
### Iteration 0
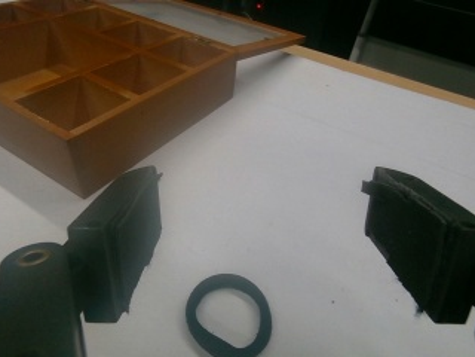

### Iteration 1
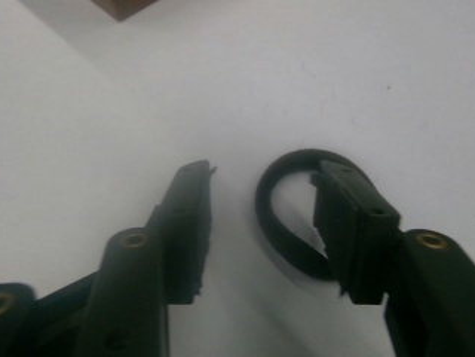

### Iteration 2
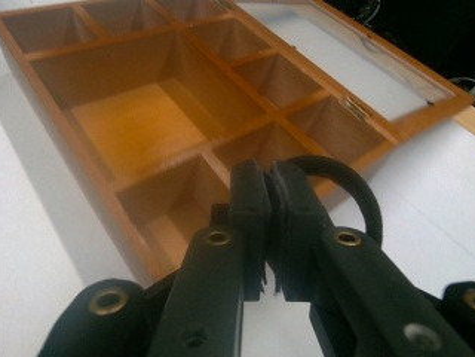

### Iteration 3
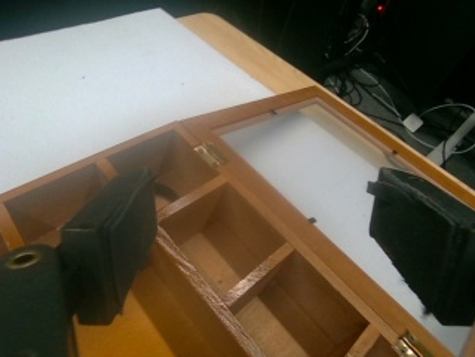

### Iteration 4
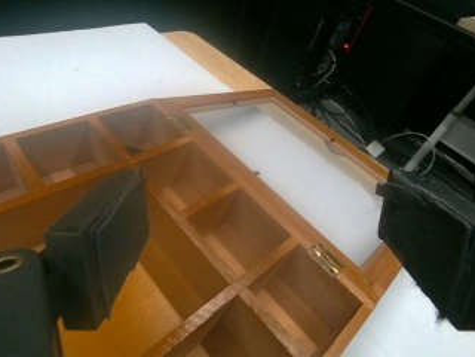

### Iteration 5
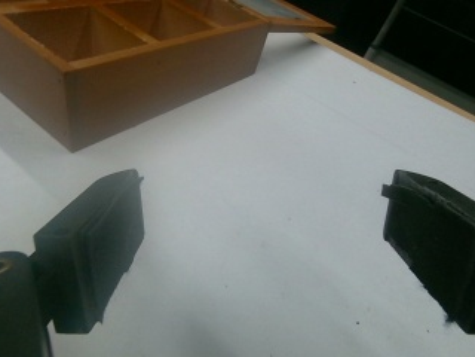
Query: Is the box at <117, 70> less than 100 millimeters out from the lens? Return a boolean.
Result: false
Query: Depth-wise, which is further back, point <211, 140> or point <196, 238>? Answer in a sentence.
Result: Of point <211, 140> and point <196, 238>, the one sitting further away is point <211, 140>.
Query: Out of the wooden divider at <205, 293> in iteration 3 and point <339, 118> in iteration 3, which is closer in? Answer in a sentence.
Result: Comparing the wooden divider at <205, 293> in iteration 3 and point <339, 118> in iteration 3, the smaller distance from the camera belongs to the wooden divider at <205, 293> in iteration 3.
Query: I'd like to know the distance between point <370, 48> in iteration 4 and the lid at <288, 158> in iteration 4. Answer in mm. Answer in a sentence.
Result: The distance separating point <370, 48> in iteration 4 and the lid at <288, 158> in iteration 4 is roughly 1595 millimeters.
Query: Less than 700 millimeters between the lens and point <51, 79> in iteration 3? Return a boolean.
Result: true
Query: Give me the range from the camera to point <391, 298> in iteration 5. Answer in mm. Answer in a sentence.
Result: The distance from the camera to point <391, 298> in iteration 5 is 170 millimeters.
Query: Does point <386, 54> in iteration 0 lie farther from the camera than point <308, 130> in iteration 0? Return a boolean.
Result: true
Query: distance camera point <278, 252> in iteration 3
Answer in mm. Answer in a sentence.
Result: From where the picture was taken, point <278, 252> in iteration 3 is about 191 millimeters away.
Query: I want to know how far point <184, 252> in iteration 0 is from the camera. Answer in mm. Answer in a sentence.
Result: The camera's distance to point <184, 252> in iteration 0 comes out to 200 millimeters.
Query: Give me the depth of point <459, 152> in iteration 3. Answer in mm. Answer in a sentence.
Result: Point <459, 152> in iteration 3 lies at roughly 1461 millimeters from the camera.
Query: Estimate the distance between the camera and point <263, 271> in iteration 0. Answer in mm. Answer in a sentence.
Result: Along the camera's viewing axis, point <263, 271> in iteration 0 is 196 millimeters out.
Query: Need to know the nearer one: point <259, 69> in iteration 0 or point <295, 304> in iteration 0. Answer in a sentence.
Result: Comparing how far point <259, 69> in iteration 0 and point <295, 304> in iteration 0 are from the camera, the nearer is point <295, 304> in iteration 0.
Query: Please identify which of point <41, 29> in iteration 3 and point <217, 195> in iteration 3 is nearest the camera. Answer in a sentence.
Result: Between point <41, 29> in iteration 3 and point <217, 195> in iteration 3, the one that comes first in depth is point <217, 195> in iteration 3.
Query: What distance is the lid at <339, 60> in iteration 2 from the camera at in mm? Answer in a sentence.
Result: The z-distance from the camera to the lid at <339, 60> in iteration 2 is 390 millimeters.
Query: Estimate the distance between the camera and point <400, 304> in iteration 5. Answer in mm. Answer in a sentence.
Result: Point <400, 304> in iteration 5 has a depth from the camera of 169 millimeters.
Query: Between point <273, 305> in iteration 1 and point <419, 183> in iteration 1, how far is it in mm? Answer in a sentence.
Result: The vector from point <419, 183> in iteration 1 to point <273, 305> in iteration 1 has a length of 74 millimeters.
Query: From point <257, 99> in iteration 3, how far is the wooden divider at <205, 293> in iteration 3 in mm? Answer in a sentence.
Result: Point <257, 99> in iteration 3 and the wooden divider at <205, 293> in iteration 3 sit about 258 millimeters from each other.
